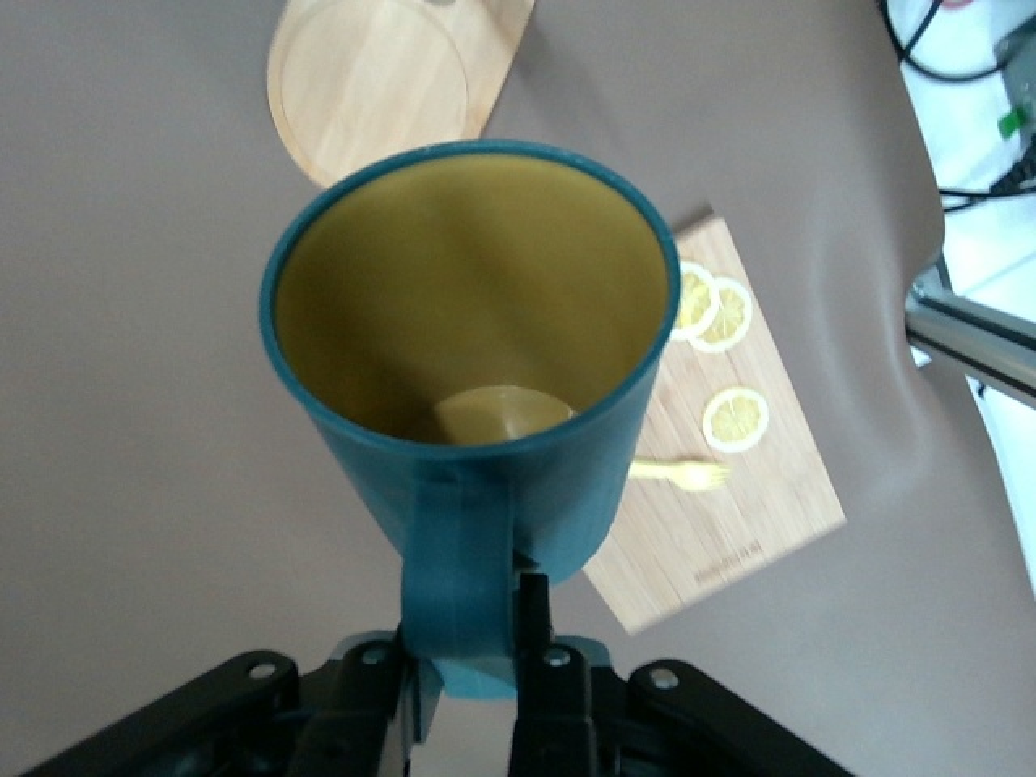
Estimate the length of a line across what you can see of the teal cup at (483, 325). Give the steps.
Real span ~ 10.8 cm
Opposite edges: (403, 154), (591, 554)
Span in the image = sqrt((591 - 403)**2 + (554 - 154)**2) = 442 px
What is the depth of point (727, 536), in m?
0.594
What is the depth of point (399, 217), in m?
0.150
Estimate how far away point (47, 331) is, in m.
0.448
